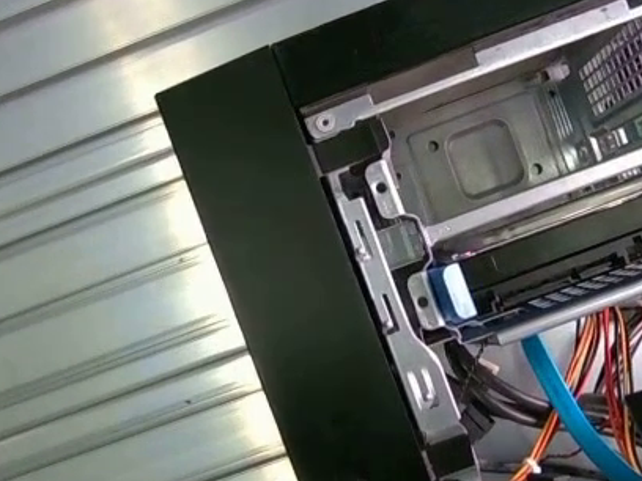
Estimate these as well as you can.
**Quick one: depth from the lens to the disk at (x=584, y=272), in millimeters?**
about 184 millimeters

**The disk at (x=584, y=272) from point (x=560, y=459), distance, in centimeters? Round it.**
about 19 centimeters

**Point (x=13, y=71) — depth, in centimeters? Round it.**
about 37 centimeters

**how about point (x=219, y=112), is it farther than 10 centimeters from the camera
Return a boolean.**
true

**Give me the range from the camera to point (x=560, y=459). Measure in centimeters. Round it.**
about 33 centimeters

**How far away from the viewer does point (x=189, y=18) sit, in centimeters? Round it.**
about 36 centimeters

